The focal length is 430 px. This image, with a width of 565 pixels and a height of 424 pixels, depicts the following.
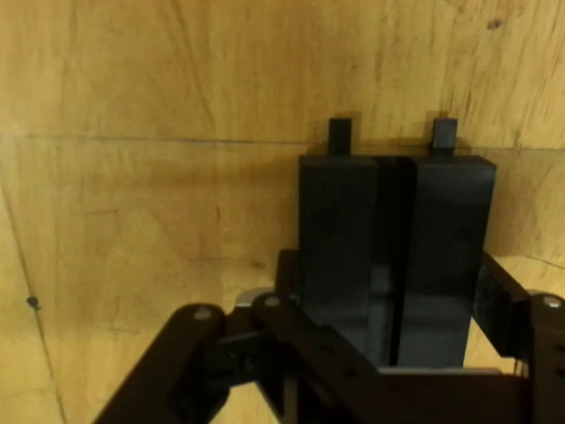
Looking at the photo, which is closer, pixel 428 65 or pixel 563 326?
pixel 563 326

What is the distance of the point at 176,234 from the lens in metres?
0.167

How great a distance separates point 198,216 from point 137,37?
64mm

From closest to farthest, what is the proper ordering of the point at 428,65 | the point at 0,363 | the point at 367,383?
the point at 367,383, the point at 428,65, the point at 0,363

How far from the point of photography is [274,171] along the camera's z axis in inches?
6.19

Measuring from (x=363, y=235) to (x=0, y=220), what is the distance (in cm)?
13.3

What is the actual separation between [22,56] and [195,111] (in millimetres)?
56

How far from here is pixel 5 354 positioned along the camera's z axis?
189 millimetres

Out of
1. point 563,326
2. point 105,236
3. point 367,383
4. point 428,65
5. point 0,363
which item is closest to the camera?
point 367,383

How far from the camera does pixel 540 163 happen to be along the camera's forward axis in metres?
0.154

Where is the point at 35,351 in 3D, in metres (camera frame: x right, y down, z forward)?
(-0.104, 0.059, 0.189)

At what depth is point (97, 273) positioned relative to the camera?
0.570 ft

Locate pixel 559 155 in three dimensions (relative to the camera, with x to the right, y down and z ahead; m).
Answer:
(0.101, -0.021, 0.152)

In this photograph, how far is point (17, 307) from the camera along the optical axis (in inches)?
7.07

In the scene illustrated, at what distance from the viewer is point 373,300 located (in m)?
0.164

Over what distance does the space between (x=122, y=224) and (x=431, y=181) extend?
0.113 meters

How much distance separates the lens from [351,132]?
0.476 ft

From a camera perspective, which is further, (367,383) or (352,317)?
(352,317)

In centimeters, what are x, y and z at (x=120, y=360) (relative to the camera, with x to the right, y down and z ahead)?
(-7.0, 6.5, 19.1)

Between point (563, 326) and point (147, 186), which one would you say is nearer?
point (563, 326)

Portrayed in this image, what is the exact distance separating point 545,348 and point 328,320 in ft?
0.252

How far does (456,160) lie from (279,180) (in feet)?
0.202

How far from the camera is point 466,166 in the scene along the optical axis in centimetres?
13.4
